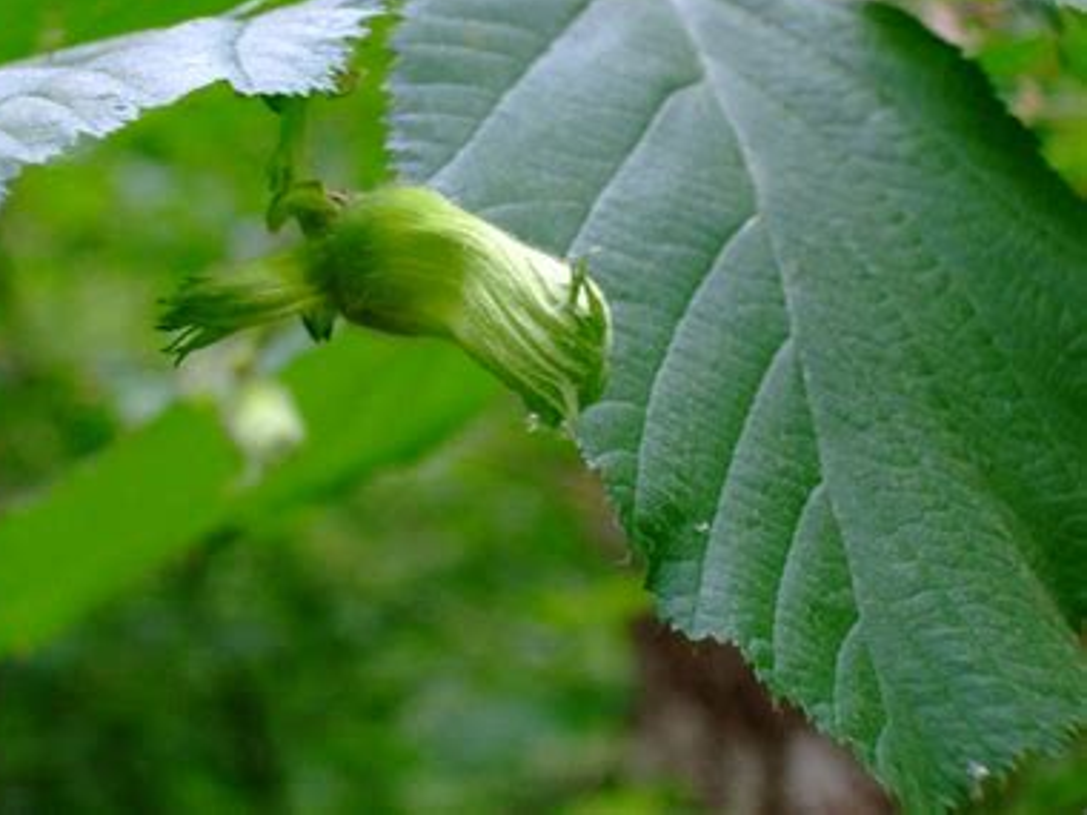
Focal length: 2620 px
Looking through the camera, the spot at x=853, y=553 is about 0.317 m away.
The green hazelnut husk lies at roughly 0.316 m from the camera.
A string stretched from the green hazelnut husk at x=421, y=295 to the spot at x=905, y=596 would measure 0.069 m.
A string stretched from the spot at x=853, y=553 to the spot at x=527, y=30 would measure 0.090 m.
The spot at x=527, y=30 has a depth from the camera of 0.362 m.
From the lens, the spot at x=851, y=135 is about 0.361 m away.
